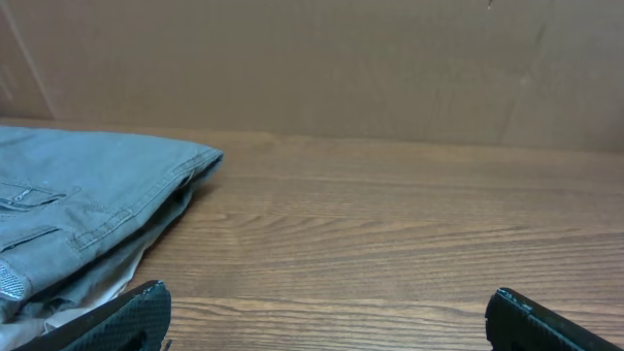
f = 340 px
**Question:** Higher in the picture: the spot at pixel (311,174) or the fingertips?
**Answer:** the spot at pixel (311,174)

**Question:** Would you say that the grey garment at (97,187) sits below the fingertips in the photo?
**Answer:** no

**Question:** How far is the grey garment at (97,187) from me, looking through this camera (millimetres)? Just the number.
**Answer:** 300

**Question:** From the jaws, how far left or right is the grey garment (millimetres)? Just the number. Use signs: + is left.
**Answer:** 212

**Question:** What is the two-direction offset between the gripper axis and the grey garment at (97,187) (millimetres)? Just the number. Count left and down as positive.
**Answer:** 212, 64

